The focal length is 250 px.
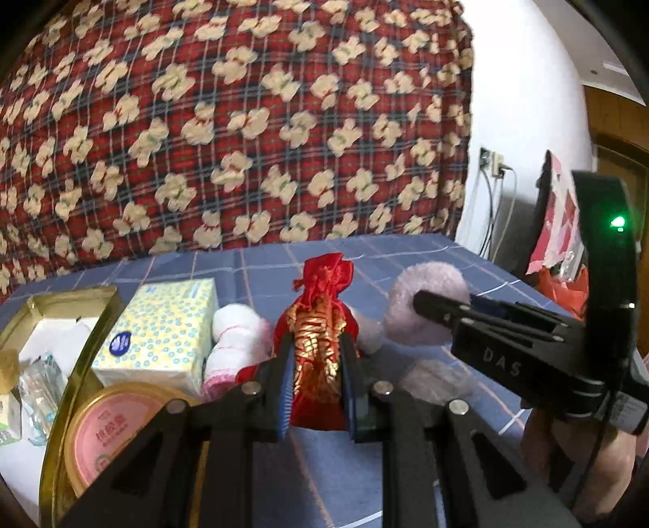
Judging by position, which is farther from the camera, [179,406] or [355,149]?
[355,149]

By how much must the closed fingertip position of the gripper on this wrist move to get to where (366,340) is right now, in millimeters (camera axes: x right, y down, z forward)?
(45, 23, 90)

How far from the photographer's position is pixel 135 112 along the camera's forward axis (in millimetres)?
261

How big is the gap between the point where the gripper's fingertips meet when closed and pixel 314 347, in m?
0.025

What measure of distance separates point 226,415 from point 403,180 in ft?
1.984

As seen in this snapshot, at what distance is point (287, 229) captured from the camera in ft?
1.660

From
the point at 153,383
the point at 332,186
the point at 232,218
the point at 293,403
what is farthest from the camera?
the point at 332,186

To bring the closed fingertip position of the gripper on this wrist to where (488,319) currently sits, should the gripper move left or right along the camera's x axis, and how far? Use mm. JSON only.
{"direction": "right", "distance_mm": 91}

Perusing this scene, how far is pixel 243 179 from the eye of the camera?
414 mm

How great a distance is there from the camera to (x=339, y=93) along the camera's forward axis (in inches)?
15.61

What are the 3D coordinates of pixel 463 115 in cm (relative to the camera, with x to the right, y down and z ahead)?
(39.1, -43.4, 47.4)

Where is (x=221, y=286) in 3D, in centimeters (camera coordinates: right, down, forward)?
(-13.7, 1.2, 33.6)

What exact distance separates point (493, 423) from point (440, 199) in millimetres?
596

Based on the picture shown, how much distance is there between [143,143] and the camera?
0.297m

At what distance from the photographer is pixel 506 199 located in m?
0.680

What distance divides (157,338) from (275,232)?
1.222 ft

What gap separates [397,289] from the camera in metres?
0.189

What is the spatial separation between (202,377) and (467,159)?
2.451 ft

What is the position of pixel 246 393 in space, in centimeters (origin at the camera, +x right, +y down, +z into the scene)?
(-2.3, 3.8, 7.2)

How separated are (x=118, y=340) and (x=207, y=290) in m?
0.102

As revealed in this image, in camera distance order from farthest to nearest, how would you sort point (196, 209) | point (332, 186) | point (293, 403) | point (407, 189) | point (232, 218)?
point (407, 189), point (332, 186), point (232, 218), point (196, 209), point (293, 403)

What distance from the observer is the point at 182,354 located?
147 mm

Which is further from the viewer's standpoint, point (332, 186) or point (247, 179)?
point (332, 186)

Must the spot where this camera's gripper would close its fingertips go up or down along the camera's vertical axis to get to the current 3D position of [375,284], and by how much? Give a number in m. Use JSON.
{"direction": "up", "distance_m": 0.024}

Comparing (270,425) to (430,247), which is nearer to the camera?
(270,425)

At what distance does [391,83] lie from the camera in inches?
16.24

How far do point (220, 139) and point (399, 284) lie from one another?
14.92 inches
